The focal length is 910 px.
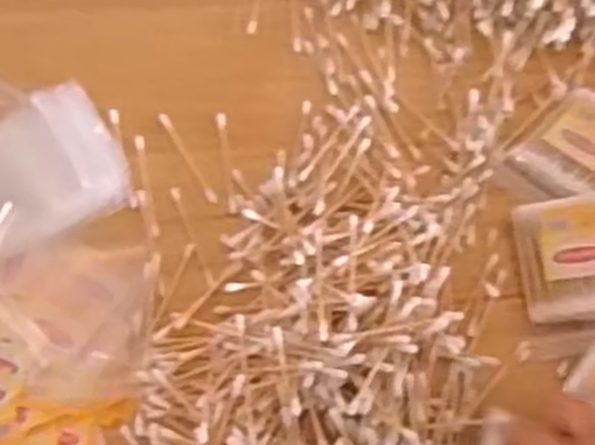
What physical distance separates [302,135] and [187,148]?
0.076m

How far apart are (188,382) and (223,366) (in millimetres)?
22

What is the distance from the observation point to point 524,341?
1.809ft

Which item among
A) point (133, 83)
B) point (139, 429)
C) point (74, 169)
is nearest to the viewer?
point (139, 429)

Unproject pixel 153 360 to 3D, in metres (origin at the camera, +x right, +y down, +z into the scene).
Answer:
(-0.084, 0.080, 0.521)

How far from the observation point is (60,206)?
558 mm

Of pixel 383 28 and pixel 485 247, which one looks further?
pixel 383 28

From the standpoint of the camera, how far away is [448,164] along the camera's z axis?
602 mm

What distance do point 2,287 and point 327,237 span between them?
0.645ft

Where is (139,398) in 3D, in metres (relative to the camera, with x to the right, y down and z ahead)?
(-0.090, 0.100, 0.506)

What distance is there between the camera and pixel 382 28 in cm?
65.3

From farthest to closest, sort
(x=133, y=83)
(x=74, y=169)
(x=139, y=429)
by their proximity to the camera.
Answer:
(x=133, y=83)
(x=74, y=169)
(x=139, y=429)

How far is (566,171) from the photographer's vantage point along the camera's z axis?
0.599m

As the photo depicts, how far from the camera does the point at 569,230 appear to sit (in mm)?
559

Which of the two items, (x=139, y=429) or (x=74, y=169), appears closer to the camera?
(x=139, y=429)

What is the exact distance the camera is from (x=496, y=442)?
1.650ft

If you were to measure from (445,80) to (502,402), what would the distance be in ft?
0.754

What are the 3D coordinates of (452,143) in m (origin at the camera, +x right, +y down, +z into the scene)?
(0.101, -0.051, 0.612)

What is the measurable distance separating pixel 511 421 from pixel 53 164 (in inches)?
12.37

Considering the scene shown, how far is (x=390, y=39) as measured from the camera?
0.650m

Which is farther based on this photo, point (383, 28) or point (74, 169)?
point (383, 28)

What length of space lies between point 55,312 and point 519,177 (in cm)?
30.8

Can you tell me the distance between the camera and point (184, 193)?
58.3cm
